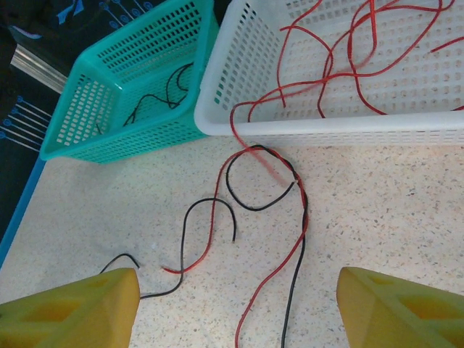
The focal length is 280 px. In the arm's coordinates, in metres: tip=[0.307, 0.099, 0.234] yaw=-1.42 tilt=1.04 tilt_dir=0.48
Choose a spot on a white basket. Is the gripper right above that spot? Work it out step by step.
White basket: at (417, 92)
Going straight down, the gripper lands at: (353, 312)
Error right in the picture ≈ 0.111 m
Error up in the picture ≈ 0.212 m
Picture right, in the arm's axes = (cos(yaw), sin(yaw)) = (cos(-1.42), sin(-1.42)) = (0.150, -0.989)
Picture up, in the arm's axes = (-sin(yaw), cos(yaw)) = (0.989, 0.150)
Move = error right · picture right + error up · picture up = 0.111 · (0.150, -0.989) + 0.212 · (0.989, 0.150) = (0.226, -0.078) m
Goal = tip + move = (0.307, 0.099) + (0.226, -0.078) = (0.533, 0.021) m
Distance to move = √(0.226² + (-0.078)²) = 0.239 m
Lined up (within 0.02 m)? 0.239 ≥ 0.02, so no
